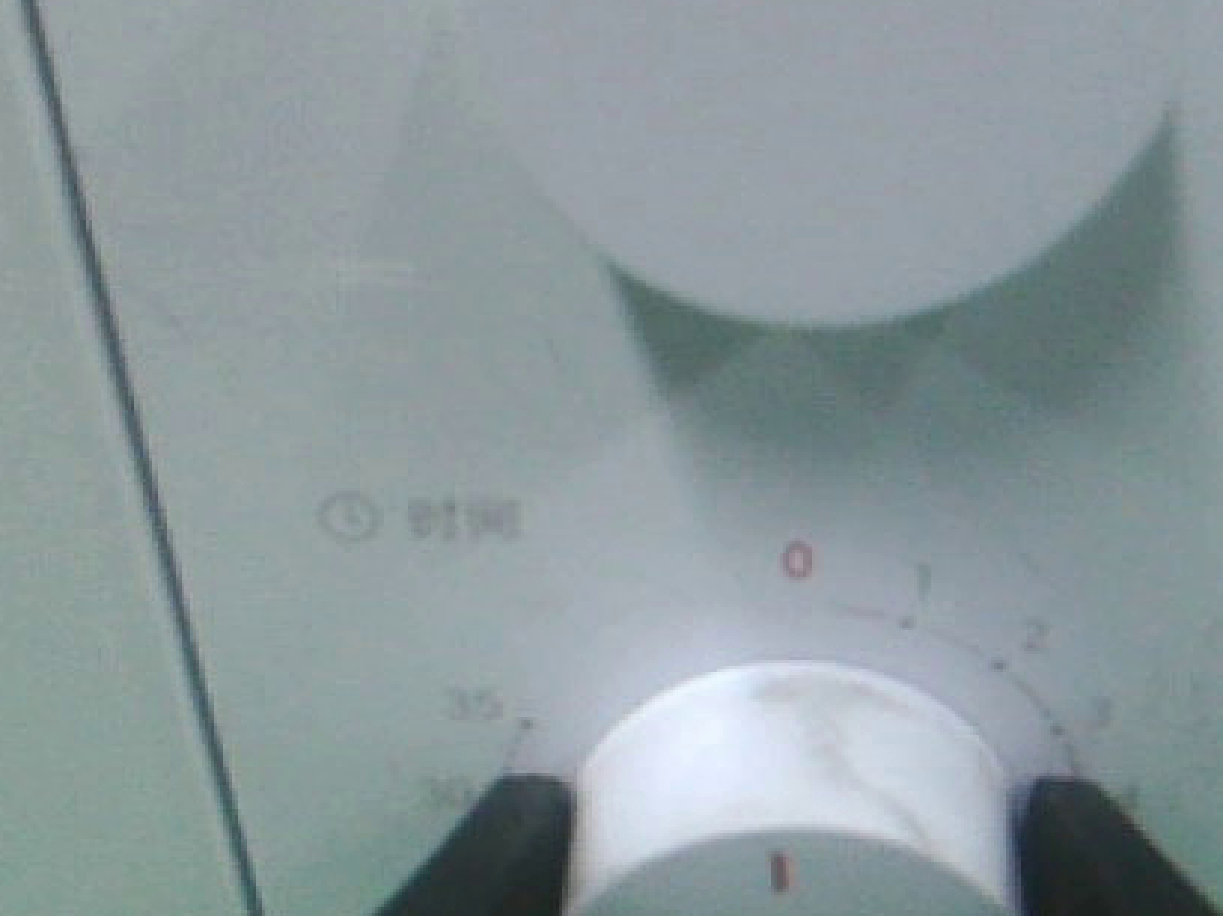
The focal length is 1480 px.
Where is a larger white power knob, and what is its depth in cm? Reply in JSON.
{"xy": [822, 49], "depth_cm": 7.2}
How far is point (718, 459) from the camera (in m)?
0.102
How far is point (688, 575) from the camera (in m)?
0.107
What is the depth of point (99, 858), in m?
0.120
